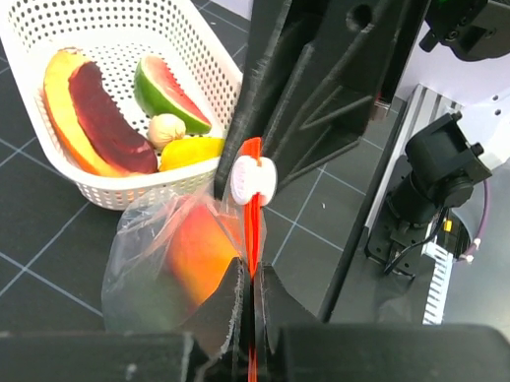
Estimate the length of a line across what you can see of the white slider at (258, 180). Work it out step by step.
Physical size: about 1.6 cm
Endpoints: (230, 179), (276, 182)
Apparent size = sqrt((276 - 230)^2 + (182 - 179)^2) = 46 px
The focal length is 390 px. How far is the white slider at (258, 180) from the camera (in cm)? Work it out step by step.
Depth = focal length * physical size / apparent size = 390 * 1.6 / 46 = 13.6 cm
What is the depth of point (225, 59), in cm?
49.0
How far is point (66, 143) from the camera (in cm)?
43.5
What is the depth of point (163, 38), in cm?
58.5
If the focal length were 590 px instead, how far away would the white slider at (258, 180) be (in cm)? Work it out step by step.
Depth = focal length * physical size / apparent size = 590 * 1.6 / 46 = 20.5 cm
